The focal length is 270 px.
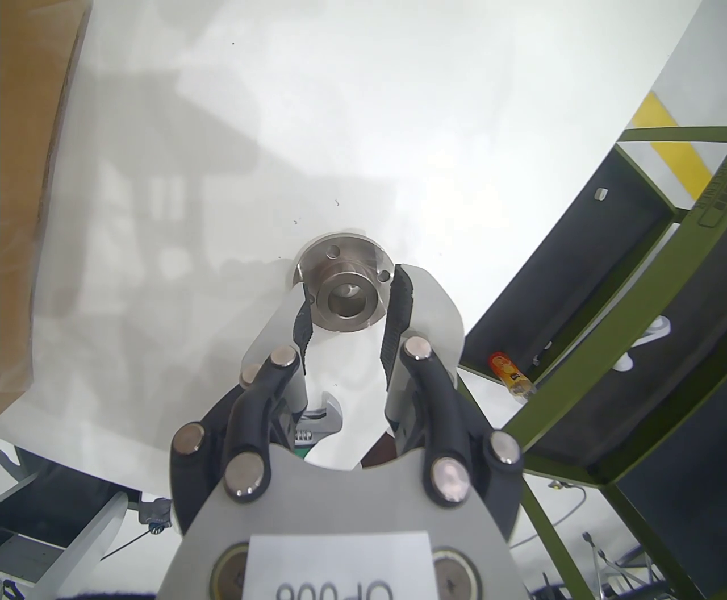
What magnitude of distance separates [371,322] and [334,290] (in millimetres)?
27

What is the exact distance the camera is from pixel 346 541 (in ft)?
0.158

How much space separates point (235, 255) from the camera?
142 millimetres

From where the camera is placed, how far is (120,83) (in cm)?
10.8

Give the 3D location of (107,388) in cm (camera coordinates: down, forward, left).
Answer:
(6.4, 17.6, 16.1)

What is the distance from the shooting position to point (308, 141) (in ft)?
0.399

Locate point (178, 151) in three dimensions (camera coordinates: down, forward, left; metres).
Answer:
(-0.064, 0.121, 0.078)

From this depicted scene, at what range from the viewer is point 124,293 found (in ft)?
0.486

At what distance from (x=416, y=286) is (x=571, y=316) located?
0.909 meters

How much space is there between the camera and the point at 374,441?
8.12 inches

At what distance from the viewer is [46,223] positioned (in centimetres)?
13.0

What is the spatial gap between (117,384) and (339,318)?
0.520 feet

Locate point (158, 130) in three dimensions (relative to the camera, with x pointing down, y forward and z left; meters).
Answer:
(-0.072, 0.117, 0.085)

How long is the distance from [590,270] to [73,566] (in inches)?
51.18

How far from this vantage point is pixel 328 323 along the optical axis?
141 millimetres

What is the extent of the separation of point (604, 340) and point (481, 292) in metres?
0.420

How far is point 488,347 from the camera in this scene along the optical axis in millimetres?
779

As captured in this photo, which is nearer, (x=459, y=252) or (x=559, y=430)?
(x=459, y=252)

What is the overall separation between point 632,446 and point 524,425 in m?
0.340

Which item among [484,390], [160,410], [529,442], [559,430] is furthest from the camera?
[484,390]

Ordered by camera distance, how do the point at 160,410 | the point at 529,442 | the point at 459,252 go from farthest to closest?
the point at 529,442 > the point at 160,410 > the point at 459,252

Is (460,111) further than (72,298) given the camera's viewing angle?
No

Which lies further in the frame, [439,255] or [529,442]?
[529,442]
